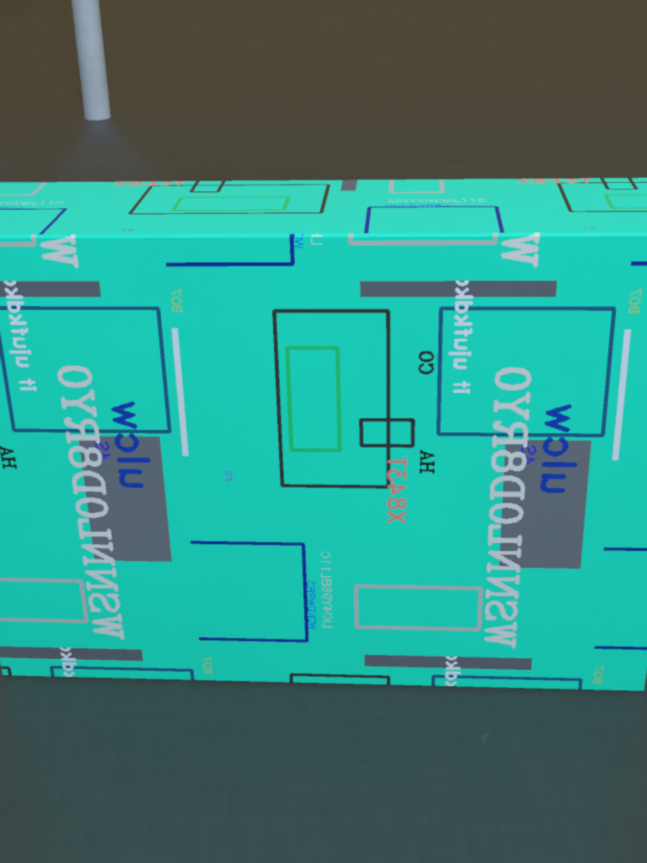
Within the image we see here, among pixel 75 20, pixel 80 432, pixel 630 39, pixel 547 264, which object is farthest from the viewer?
pixel 630 39

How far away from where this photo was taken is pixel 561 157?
1056 mm

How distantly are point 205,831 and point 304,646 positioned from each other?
7.3 cm

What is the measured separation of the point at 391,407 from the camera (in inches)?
13.68

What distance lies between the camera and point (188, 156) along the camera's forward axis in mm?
1095

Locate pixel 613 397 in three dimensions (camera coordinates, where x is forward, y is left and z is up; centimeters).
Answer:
(34.1, -8.4, 1.0)

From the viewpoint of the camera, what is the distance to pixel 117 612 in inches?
15.26

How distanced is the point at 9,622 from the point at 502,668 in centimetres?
16.5

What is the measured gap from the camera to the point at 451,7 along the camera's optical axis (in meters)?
2.075

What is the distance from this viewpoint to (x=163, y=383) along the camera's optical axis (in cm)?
34.9

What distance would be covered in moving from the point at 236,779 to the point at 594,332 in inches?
6.71

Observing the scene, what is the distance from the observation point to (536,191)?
0.360m

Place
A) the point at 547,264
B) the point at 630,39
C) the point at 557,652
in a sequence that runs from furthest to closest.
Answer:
the point at 630,39 → the point at 557,652 → the point at 547,264

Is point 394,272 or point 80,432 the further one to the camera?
point 80,432

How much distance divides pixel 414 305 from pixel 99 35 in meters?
1.005

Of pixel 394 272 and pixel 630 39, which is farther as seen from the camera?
pixel 630 39

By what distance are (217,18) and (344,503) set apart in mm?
1809

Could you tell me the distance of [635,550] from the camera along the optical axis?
36.3 cm

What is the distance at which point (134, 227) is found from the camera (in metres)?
0.336

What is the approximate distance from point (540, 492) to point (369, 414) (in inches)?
2.28

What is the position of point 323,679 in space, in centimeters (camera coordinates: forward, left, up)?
(39.4, 0.0, -8.3)

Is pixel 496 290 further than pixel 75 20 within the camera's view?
No

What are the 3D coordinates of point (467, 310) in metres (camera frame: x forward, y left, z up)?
(0.332, -0.041, 0.034)
